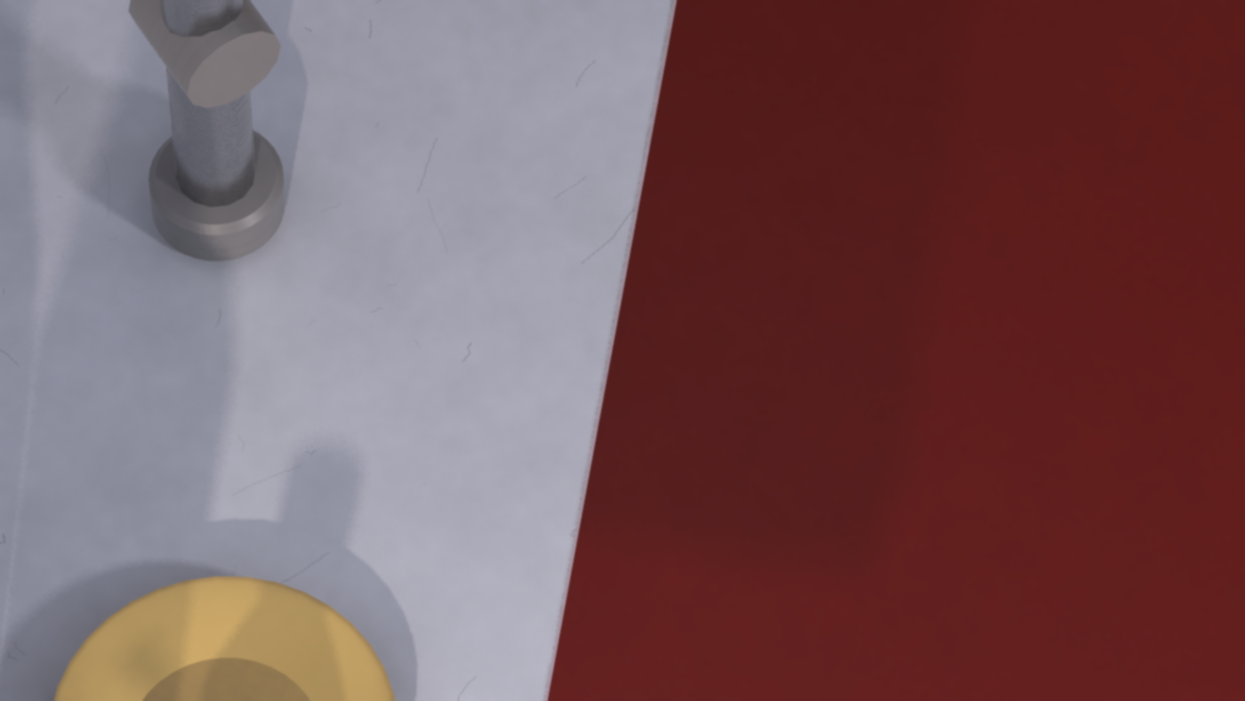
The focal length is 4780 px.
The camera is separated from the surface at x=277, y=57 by 246 cm.
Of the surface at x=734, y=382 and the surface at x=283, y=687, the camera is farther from the surface at x=734, y=382.
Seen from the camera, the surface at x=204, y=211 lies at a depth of 257 cm.
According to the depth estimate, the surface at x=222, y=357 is 256 cm from the camera.
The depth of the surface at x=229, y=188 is 256 cm.
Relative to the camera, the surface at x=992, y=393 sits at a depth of 351 cm.
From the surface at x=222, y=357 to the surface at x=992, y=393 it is 107 cm.
